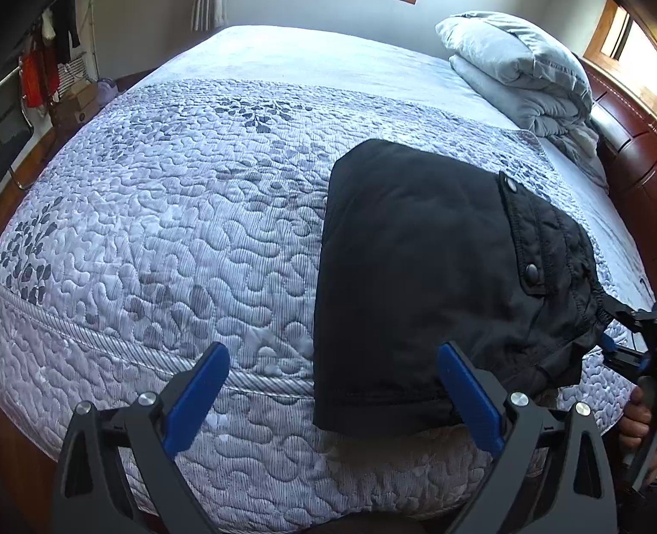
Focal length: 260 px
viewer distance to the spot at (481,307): 16.9 centimeters.
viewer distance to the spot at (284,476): 15.3 centimeters.
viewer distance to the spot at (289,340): 21.1 centimeters.
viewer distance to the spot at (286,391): 19.1 centimeters.
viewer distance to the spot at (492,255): 17.8 centimeters.
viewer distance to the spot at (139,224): 23.9 centimeters.
